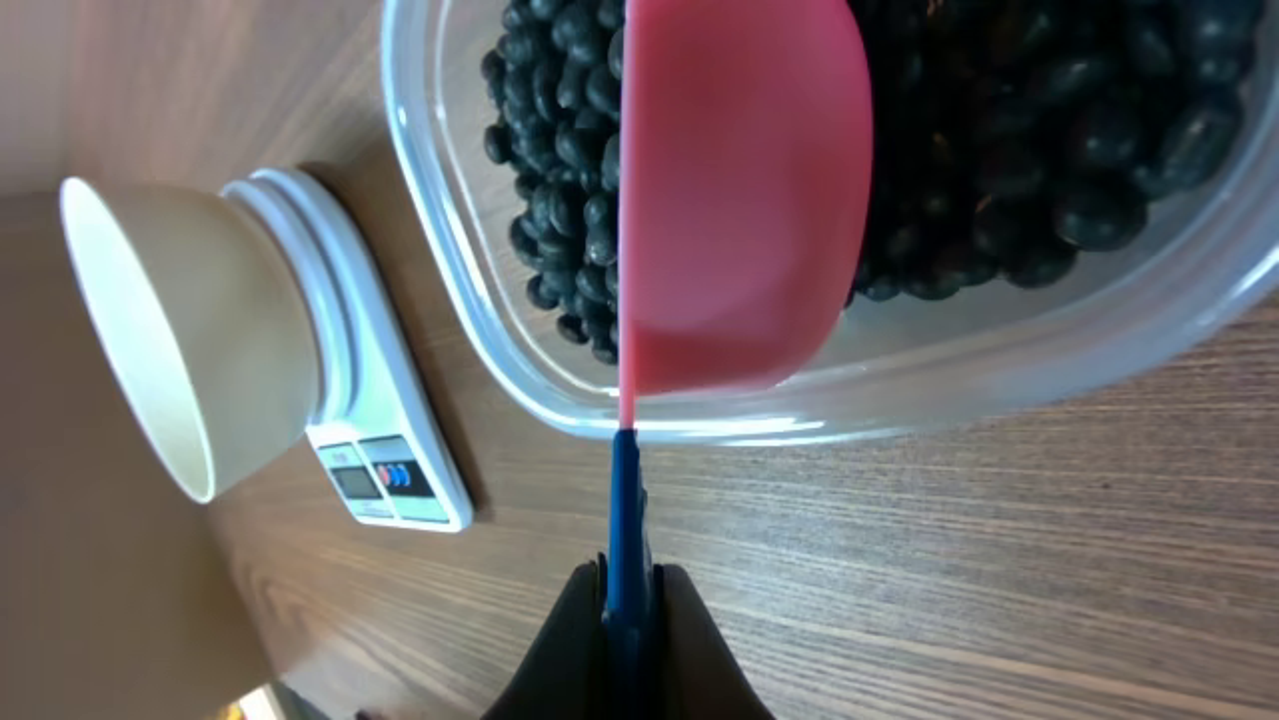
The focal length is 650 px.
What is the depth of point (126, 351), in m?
0.375
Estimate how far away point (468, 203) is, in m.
0.164
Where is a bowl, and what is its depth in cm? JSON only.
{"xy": [922, 367], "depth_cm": 9.5}
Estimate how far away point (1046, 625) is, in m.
0.167
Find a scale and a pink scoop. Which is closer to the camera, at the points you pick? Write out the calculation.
Scale: at (374, 437), depth ≈ 36.1 cm
Pink scoop: at (748, 127), depth ≈ 9.4 cm
Depths: 9.4 < 36.1
Closer: pink scoop
